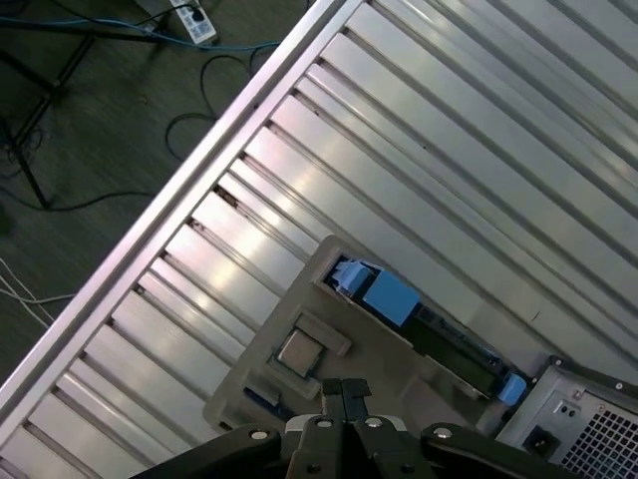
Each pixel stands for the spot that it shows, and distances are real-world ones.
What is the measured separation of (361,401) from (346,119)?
300 mm

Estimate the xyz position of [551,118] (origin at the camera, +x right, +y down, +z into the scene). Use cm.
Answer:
(23.4, -12.5, 39.0)

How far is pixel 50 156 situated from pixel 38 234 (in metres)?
0.238

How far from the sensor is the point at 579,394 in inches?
13.26

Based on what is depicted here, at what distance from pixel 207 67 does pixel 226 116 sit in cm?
97.7

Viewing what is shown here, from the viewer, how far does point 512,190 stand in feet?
1.266

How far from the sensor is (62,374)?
1.203ft

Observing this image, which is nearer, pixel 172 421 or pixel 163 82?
pixel 172 421

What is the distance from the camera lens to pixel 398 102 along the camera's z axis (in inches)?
15.20

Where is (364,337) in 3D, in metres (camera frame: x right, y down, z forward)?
(0.044, 0.087, 0.367)

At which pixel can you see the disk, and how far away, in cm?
(419,320), 22.2 cm

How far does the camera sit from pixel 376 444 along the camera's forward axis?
10.5 cm

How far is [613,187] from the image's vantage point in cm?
38.9

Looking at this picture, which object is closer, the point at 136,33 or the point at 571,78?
the point at 571,78

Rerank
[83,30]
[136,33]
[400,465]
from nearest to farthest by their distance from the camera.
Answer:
[400,465]
[83,30]
[136,33]

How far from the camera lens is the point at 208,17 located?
122.9 cm

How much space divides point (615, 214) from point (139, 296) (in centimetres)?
47.1

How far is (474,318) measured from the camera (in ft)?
1.244
